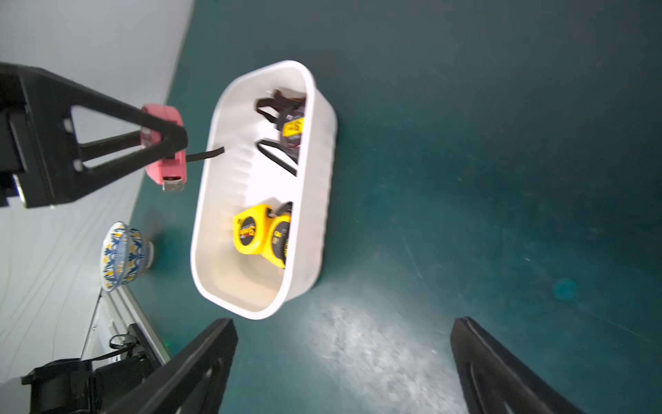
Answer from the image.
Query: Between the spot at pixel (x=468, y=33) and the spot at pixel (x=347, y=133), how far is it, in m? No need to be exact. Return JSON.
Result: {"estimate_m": 0.15}
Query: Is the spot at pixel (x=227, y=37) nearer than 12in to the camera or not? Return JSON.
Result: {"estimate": false}
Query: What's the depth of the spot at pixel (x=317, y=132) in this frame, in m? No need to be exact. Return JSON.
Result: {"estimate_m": 0.23}
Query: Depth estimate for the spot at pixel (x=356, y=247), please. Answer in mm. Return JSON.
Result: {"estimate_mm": 249}
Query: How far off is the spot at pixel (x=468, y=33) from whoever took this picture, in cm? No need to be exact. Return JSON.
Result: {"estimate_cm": 23}
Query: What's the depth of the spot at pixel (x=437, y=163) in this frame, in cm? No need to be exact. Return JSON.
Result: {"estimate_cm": 22}
